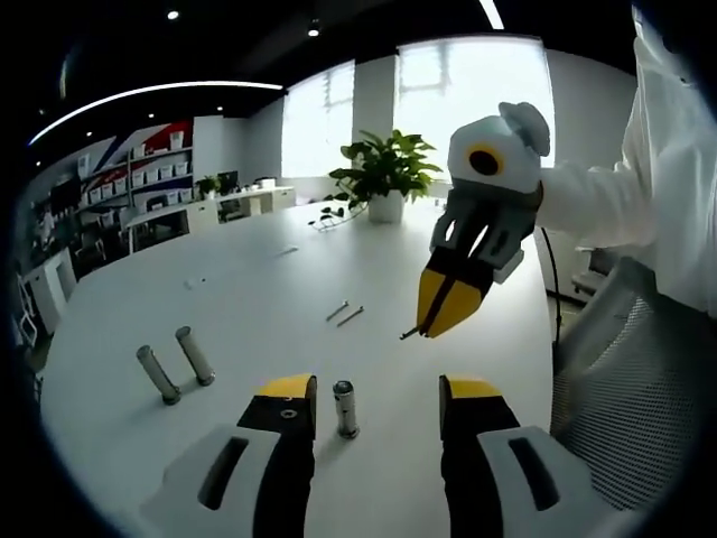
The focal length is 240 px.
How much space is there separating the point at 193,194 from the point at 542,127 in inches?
216.06

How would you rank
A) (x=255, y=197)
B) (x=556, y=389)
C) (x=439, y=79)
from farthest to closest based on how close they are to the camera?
(x=255, y=197) → (x=439, y=79) → (x=556, y=389)

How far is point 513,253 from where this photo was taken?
0.153m

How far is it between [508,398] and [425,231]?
65.6 centimetres

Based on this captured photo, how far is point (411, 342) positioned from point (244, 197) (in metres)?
3.975

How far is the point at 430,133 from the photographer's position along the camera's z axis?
7.296 ft

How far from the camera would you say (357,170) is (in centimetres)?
78.4

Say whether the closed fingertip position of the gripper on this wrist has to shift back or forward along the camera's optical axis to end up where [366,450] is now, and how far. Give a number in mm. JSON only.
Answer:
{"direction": "forward", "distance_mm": 33}

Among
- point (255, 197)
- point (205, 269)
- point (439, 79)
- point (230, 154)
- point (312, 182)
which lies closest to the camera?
point (205, 269)

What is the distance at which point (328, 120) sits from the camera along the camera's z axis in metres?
2.985

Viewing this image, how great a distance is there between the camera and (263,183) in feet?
10.983

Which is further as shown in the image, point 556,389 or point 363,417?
point 556,389

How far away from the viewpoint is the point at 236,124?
4.004 m

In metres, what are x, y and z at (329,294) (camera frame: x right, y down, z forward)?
(-0.070, 0.032, 0.375)

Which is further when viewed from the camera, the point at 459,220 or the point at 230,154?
the point at 230,154

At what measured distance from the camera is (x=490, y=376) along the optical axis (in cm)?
21.9

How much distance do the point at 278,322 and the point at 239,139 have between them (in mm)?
5833

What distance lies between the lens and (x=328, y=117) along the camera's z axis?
116.46 inches

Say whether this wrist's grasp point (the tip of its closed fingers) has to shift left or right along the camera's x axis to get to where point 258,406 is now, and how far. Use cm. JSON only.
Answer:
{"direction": "left", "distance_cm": 4.8}

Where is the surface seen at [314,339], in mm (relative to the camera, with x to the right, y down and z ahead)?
(-72, 79, 274)

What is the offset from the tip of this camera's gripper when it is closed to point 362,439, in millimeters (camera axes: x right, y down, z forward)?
(-13, 75, 43)

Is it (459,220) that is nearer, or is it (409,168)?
(459,220)

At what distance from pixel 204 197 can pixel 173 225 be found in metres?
1.610

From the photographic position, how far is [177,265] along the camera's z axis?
18.27 inches

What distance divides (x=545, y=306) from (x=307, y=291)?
1.378 ft

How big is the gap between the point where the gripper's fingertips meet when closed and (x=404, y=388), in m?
0.112

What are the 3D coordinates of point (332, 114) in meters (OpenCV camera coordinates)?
(-0.616, -2.350, 2.911)
